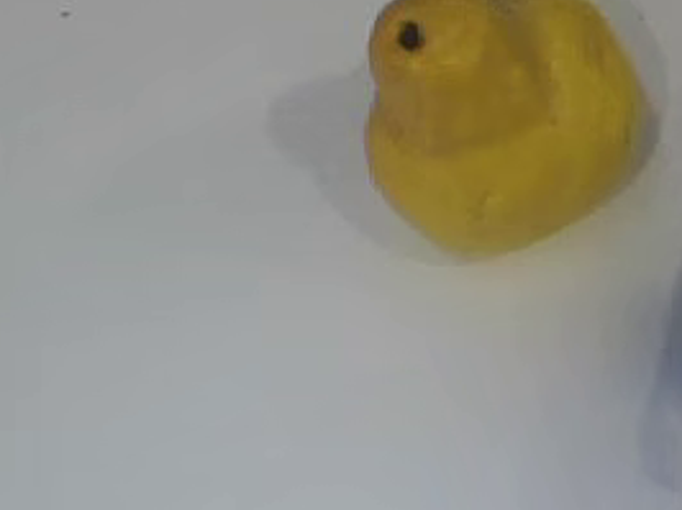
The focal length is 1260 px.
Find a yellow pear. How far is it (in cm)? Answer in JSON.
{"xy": [508, 119], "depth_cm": 31.2}
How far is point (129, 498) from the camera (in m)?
0.369
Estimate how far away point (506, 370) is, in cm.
36.1
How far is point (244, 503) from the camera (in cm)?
36.3
